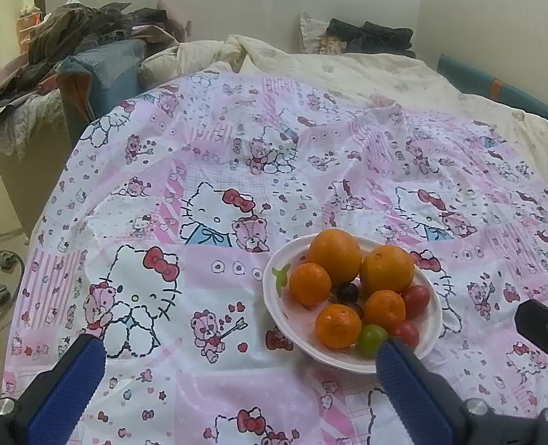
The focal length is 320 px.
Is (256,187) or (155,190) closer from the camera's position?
(155,190)

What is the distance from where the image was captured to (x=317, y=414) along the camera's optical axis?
0.230m

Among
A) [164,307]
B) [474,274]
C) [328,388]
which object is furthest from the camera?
[474,274]

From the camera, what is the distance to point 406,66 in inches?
47.82

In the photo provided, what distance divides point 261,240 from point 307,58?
1.152m

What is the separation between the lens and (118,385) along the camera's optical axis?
20.5 cm

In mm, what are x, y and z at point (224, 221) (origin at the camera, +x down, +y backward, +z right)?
(-2, -401, -63)

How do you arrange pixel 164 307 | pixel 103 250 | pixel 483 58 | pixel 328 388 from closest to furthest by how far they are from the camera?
pixel 328 388, pixel 164 307, pixel 103 250, pixel 483 58

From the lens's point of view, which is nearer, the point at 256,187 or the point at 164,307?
the point at 164,307

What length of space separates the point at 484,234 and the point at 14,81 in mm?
1125

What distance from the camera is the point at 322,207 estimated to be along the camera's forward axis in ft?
1.418

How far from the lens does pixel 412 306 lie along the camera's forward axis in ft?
1.007

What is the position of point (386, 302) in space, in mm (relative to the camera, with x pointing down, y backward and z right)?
(76, -296, 113)

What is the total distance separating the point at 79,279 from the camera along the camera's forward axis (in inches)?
11.48

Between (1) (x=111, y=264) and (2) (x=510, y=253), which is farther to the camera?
(2) (x=510, y=253)

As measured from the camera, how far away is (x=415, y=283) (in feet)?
1.141

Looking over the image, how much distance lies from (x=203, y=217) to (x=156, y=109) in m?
0.265

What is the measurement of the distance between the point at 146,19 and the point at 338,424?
1.426m

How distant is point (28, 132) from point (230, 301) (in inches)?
26.04

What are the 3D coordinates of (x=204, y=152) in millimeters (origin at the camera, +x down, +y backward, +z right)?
(-109, -483, -106)

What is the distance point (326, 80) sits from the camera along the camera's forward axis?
1.051 m

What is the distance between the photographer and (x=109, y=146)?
0.434 m

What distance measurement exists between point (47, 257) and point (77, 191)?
107 mm
